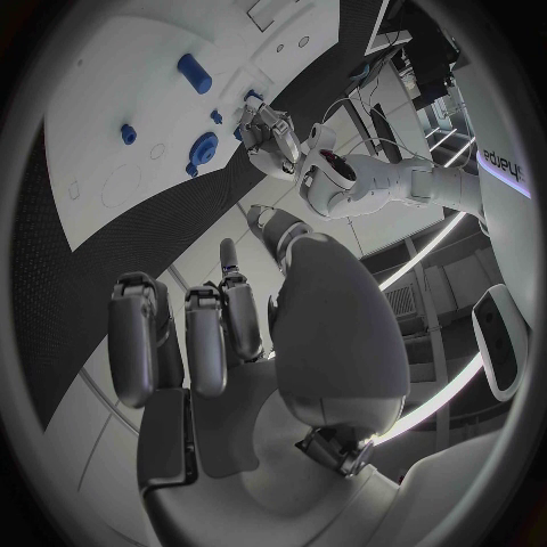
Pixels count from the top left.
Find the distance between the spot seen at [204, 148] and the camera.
About 23.0 centimeters.
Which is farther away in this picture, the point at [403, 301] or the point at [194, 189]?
The point at [403, 301].
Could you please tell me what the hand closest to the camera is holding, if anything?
It does not appear to be holding anything.
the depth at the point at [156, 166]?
About 18.1 centimeters.
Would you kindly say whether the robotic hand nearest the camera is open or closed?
The nearest hand appears open, with its fingers and thumb apart.
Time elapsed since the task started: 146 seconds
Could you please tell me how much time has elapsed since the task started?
146 seconds
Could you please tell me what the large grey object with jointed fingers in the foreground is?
A robotic hand
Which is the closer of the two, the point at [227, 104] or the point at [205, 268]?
The point at [227, 104].
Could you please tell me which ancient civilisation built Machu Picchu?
The Inca
